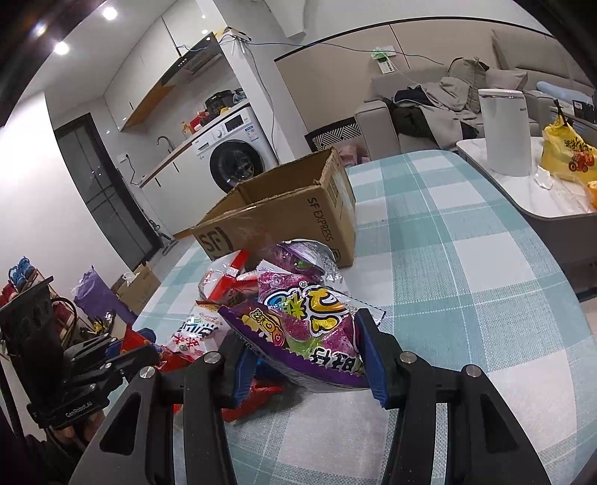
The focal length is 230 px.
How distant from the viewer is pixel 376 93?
1.578 metres

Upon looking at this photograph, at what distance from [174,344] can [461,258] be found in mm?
340

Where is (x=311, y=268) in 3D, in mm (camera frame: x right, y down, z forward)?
(2, 10, 220)

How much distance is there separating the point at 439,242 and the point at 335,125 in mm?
2122

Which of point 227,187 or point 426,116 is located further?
point 227,187

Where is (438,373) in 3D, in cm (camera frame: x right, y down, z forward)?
(4.8, 4.3, 6.7)

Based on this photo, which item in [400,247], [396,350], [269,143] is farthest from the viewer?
[269,143]

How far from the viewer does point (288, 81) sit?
177.0 centimetres

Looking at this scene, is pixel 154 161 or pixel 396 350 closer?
pixel 396 350

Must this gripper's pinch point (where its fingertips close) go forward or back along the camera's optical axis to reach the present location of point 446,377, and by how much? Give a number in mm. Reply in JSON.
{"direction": "back", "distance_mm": 65}

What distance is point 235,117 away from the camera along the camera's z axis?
1622mm

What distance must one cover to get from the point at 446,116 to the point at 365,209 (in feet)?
4.048

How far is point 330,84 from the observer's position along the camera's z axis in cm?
170.1

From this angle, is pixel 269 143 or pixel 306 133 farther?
pixel 306 133

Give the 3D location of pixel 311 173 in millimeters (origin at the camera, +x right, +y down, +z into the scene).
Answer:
(5, -149, 388)

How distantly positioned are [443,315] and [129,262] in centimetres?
311.3

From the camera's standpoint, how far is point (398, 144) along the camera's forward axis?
128.4cm

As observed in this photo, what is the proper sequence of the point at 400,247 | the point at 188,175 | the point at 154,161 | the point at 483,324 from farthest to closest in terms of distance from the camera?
the point at 154,161
the point at 188,175
the point at 400,247
the point at 483,324

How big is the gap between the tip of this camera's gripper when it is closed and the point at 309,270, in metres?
0.096

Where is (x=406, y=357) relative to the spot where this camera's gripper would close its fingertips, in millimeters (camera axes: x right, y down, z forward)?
(35, 0, -56)

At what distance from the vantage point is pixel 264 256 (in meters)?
0.304

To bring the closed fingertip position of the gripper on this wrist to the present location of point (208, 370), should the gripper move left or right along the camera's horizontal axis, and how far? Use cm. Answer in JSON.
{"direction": "left", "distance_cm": 3.6}

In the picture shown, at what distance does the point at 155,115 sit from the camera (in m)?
2.019

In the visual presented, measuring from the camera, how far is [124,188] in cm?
209.9

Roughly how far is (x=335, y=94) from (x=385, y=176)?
189.0 cm

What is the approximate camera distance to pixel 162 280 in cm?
199.1

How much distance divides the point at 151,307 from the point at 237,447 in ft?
1.384
